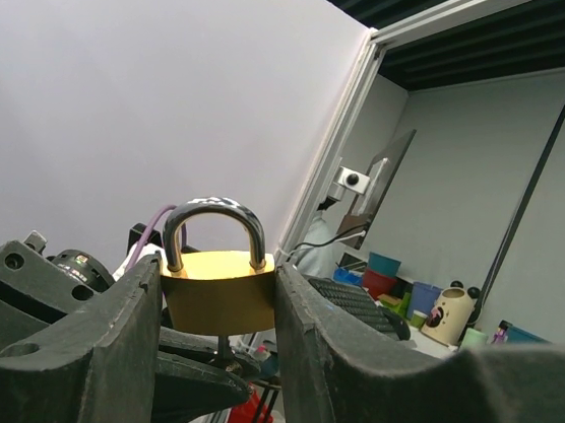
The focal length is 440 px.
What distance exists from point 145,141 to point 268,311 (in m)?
0.70

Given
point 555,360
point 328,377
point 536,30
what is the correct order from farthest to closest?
point 536,30 → point 328,377 → point 555,360

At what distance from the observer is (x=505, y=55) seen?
3181mm

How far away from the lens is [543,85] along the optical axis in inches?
121.00

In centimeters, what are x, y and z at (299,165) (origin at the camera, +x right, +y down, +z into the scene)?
(3.1, -9.2, 90.6)

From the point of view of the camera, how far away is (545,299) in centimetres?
259.9

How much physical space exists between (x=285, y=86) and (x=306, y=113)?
0.226 ft

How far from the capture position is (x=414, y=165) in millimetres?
3766

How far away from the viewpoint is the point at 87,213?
75.1cm

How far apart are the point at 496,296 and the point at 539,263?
309 millimetres

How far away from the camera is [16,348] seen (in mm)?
72

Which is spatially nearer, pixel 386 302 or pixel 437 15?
pixel 437 15

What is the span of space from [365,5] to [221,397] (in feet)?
10.96

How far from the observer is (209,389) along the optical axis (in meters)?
0.16

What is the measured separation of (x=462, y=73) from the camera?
11.718 feet

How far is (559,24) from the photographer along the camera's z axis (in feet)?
9.08

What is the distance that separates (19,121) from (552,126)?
3095 mm

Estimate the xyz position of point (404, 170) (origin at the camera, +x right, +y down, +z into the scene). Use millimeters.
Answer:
(1005, -339, 3836)

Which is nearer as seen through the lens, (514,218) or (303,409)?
(303,409)

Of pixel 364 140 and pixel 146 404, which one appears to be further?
pixel 364 140

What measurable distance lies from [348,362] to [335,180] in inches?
33.77

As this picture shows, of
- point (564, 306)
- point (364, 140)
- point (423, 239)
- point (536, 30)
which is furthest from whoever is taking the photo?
point (364, 140)

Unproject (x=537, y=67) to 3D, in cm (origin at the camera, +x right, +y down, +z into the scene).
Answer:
(167.3, -95.8, 314.3)
